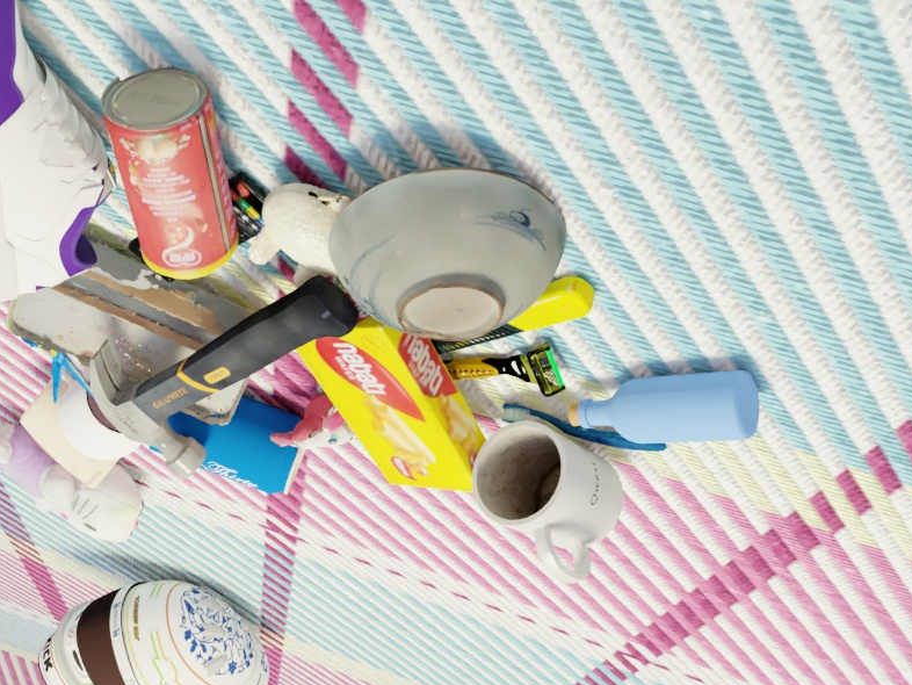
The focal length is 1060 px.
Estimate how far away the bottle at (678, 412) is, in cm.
76.0
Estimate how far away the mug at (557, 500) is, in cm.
84.3
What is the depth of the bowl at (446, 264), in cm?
66.8
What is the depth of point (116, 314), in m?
0.86
